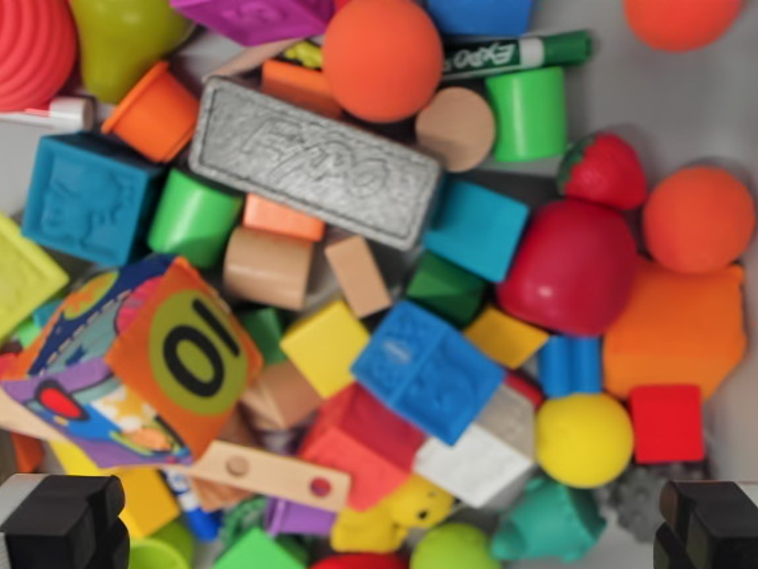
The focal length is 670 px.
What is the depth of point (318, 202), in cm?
35.2
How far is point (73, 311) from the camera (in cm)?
34.1
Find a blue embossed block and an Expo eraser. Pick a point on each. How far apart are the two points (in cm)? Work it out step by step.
Blue embossed block: pixel (427, 370), depth: about 35.4 cm
Expo eraser: pixel (314, 162), depth: about 34.5 cm
Offset in the image plane: about 12.2 cm
Depth offset = 35.4 - 34.5 = 0.9 cm
Total distance = sqrt(offset in the image plane^2 + depth offset^2) = sqrt(12.2^2 + 0.9^2) = 12.2 cm
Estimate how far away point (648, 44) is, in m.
0.389
